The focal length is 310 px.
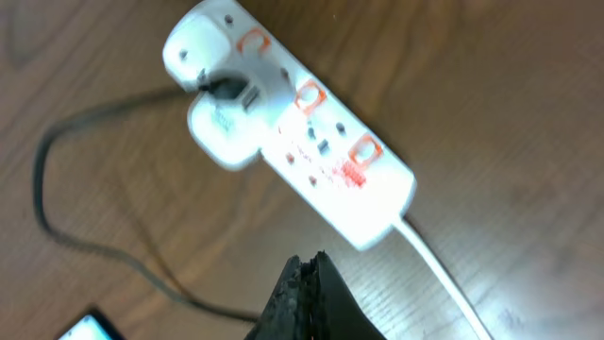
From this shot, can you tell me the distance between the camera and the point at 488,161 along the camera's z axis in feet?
0.727

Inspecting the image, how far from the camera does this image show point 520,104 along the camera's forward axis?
21.3 cm

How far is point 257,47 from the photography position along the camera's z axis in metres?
0.215

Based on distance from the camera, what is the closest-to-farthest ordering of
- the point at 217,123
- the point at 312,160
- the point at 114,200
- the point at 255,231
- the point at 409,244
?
1. the point at 217,123
2. the point at 312,160
3. the point at 409,244
4. the point at 255,231
5. the point at 114,200

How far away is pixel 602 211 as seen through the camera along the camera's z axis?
0.213m

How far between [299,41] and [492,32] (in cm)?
13.5

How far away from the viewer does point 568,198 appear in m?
0.216

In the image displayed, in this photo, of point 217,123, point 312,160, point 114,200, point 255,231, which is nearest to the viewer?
point 217,123

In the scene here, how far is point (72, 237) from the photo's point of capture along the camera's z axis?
29.9cm

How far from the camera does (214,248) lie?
0.272 metres

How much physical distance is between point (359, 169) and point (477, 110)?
0.096 meters

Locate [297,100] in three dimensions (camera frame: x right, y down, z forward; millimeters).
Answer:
(-1, -47, 212)

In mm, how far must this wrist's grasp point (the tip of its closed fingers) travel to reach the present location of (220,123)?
127

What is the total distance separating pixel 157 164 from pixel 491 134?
10.64 inches

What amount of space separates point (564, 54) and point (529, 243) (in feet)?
0.439

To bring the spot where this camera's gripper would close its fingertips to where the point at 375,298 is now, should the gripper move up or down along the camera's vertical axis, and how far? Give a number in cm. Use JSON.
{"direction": "down", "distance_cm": 7.3}

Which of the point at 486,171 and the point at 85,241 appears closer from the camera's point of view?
the point at 486,171

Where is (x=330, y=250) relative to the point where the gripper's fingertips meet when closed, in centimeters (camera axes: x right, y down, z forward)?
(2.6, 3.3, 15.8)

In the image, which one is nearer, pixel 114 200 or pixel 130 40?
pixel 130 40

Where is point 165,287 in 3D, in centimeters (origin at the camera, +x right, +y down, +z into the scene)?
(-12.6, 11.2, 28.7)

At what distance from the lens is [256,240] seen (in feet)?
0.866

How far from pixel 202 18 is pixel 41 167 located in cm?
22.4

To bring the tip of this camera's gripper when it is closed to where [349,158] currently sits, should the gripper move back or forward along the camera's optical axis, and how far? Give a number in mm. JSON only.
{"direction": "forward", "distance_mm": 117}

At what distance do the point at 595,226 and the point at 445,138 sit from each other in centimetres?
12.0

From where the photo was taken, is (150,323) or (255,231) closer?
(255,231)

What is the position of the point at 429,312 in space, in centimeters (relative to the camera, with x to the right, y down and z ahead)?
(10.5, 11.5, 24.5)

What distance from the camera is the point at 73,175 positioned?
0.288 meters
